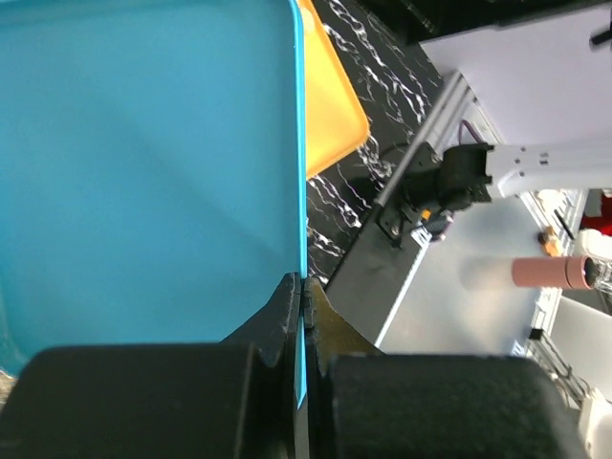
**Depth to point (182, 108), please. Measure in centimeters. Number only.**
15.2

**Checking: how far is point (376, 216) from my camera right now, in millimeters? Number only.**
584

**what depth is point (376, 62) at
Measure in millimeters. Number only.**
622

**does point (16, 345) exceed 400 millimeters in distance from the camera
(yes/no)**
No

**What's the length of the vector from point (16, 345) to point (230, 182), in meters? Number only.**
0.143

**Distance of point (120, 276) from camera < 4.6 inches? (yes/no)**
No

